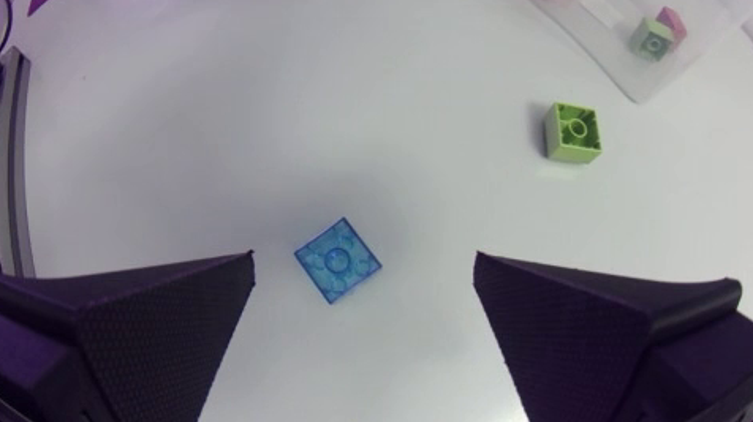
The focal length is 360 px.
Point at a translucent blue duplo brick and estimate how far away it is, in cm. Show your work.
Location: (339, 261)
Edge pixels: (319, 234), (355, 285)
Apparent size = √((355 − 319)² + (285 − 234)²) = 62 px
True size ≈ 3.1 cm
Depth = focal length × true size / apparent size = 360 × 3.1 / 62 = 18.0 cm
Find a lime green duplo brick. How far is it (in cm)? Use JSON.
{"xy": [570, 131], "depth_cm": 19.6}
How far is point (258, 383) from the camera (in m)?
0.167
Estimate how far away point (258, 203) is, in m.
0.207
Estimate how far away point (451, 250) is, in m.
0.192
